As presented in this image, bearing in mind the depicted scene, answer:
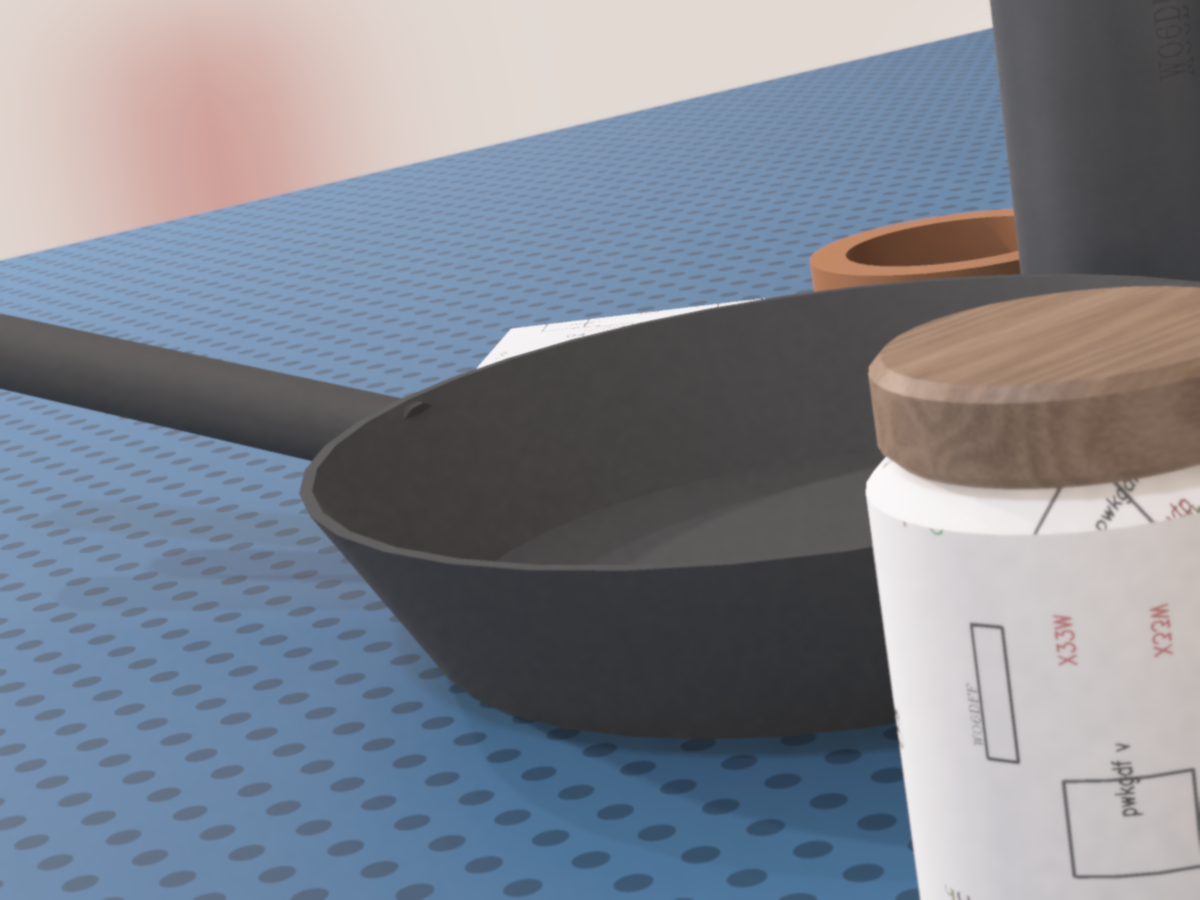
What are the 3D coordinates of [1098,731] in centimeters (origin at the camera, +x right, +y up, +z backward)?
(6.9, -3.9, -33.2)

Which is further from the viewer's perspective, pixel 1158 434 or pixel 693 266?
pixel 693 266

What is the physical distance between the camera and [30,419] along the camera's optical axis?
0.89m

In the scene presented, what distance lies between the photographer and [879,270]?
0.79 m

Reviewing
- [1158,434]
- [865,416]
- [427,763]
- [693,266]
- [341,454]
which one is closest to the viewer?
[1158,434]

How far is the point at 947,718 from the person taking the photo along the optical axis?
346 millimetres

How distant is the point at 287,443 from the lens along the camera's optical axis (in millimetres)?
634

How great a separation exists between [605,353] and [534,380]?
0.078 feet

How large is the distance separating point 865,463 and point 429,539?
0.414ft

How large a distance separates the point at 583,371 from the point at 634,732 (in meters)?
0.18

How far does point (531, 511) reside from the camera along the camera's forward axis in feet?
2.07

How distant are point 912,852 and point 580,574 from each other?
0.276 ft

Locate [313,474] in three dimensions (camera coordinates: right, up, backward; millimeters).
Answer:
(-67, -6, -561)

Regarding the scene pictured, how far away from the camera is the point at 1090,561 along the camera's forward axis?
0.33 m

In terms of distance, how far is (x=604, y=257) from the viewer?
1.03 m

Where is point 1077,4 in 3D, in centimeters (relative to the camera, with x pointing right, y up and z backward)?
(13.3, 12.5, -66.8)

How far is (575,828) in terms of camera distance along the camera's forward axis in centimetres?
45.2

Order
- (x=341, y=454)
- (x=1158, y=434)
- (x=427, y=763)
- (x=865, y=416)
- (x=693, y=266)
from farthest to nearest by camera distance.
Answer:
1. (x=693, y=266)
2. (x=865, y=416)
3. (x=341, y=454)
4. (x=427, y=763)
5. (x=1158, y=434)

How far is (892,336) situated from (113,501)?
0.839 ft

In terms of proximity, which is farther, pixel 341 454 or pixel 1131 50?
pixel 1131 50

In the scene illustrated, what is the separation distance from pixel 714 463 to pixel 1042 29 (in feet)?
0.51

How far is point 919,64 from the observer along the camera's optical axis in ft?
5.00
